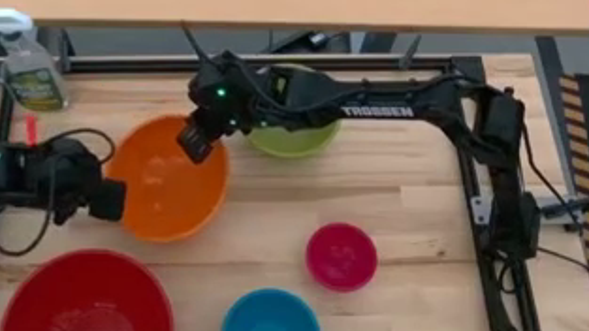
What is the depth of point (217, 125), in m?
0.94
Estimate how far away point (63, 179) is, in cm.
79.5
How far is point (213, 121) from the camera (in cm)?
93.3
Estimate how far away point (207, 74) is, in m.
0.84
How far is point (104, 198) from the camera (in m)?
0.90
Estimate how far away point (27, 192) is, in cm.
79.1
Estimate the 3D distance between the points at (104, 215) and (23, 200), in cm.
13.9
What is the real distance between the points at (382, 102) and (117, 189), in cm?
40.3
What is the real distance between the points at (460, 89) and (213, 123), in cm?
36.6
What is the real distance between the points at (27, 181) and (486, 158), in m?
0.58
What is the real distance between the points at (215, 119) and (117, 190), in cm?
18.5
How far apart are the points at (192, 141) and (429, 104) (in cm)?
34.7
